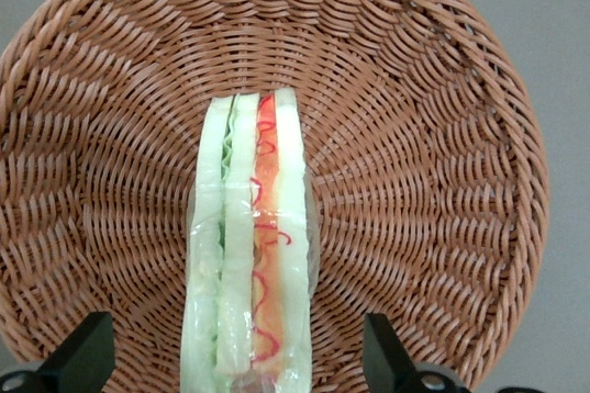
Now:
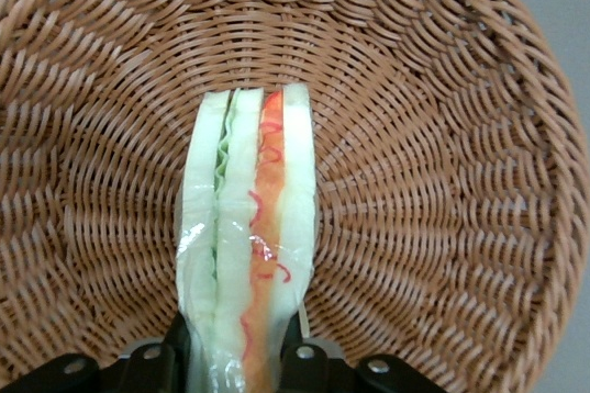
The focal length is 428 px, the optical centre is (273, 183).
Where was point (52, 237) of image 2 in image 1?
[72, 232]
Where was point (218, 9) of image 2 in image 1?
[216, 25]
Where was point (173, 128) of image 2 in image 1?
[178, 132]
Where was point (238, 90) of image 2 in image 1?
[238, 95]
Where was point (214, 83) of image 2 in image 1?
[215, 91]
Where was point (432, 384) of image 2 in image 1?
on the gripper
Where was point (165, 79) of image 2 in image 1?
[171, 88]
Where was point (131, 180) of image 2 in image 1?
[142, 179]
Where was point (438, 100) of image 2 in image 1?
[415, 101]
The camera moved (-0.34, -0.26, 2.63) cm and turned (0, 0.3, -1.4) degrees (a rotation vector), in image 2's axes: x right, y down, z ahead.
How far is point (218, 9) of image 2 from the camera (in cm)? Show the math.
Same point in image 1: (216, 25)
Lens distortion: small
With the camera's turn undone = (216, 25) rotated by (0, -0.3, 1.4) degrees = (218, 24)
Parallax in y = 24 - 9 = 15 px
Pixels from centre = 24 - 183 = -159 px
Depth = (focal length * move down - pixels from centre * move ahead) / parallax = (428 * (-0.26) - (-159) * 2.63) / 15 = (-111.28 - (-418.17)) / 15 = 306.89 / 15 = 20.5 cm
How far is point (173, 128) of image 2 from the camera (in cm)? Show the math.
Same point in image 1: (178, 132)
Lens distortion: small
With the camera's turn undone = (178, 132) rotated by (0, -0.3, 1.4) degrees = (177, 130)
Parallax in x = 177 - 173 = 4 px, too small to triangulate
Estimated depth: about 22.2 cm
